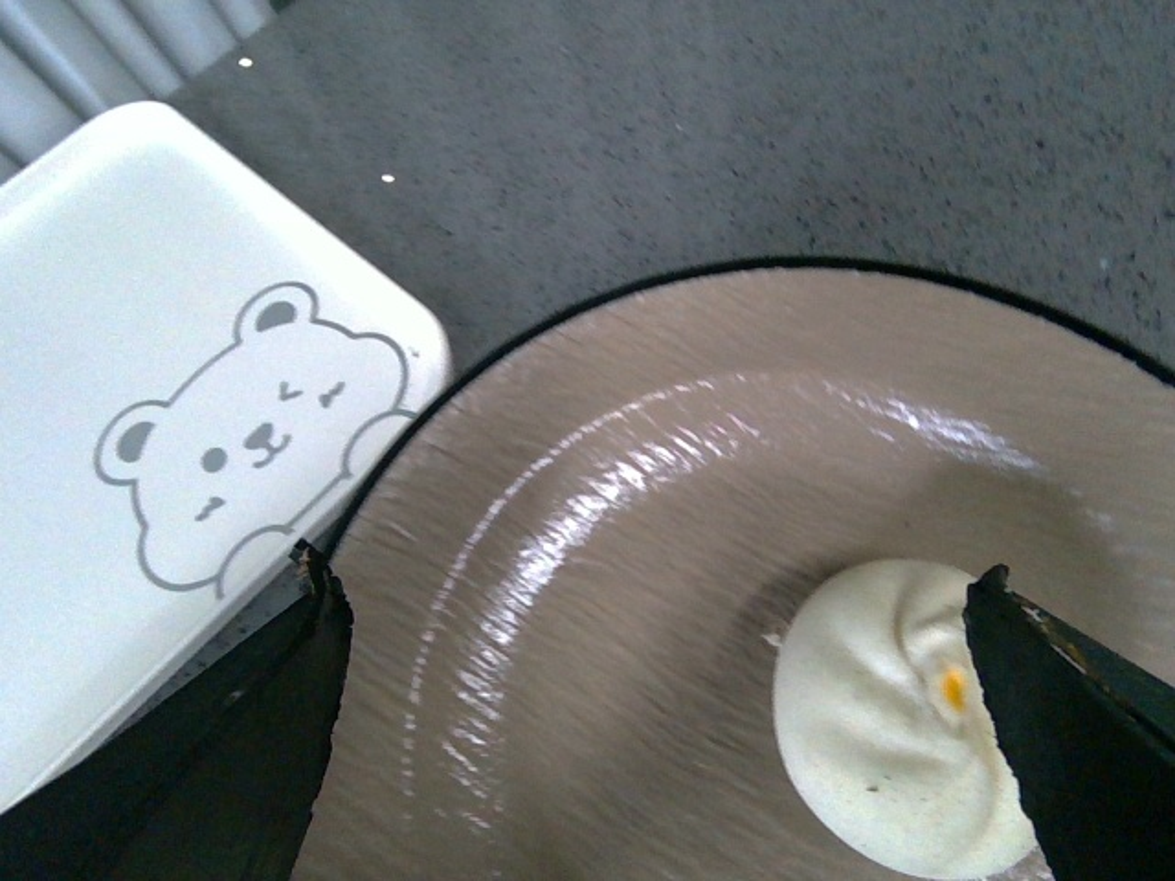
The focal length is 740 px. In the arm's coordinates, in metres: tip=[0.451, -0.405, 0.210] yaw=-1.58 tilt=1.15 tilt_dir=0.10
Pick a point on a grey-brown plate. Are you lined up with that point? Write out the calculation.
Grey-brown plate: at (577, 560)
Where the gripper would land if lowered straight down: (704, 747)
Offset right in the picture ≈ -0.027 m
Offset up in the picture ≈ 0.045 m
Picture right, in the arm's axes = (cos(yaw), sin(yaw)) = (cos(-1.58), sin(-1.58)) = (-0.009, -1.000)
Picture up, in the arm's axes = (-sin(yaw), cos(yaw)) = (1.000, -0.009)
Move = offset right × picture right + offset up × picture up = -0.027 × (-0.009, -1.000) + 0.045 × (1.000, -0.009) = (0.045, 0.027) m
New position = tip + move = (0.451, -0.405) + (0.045, 0.027) = (0.496, -0.378) m
Distance to move = √(0.045² + 0.027²) = 0.052 m
Lined up (within 0.02 m)? 0.052 ≥ 0.02, so no
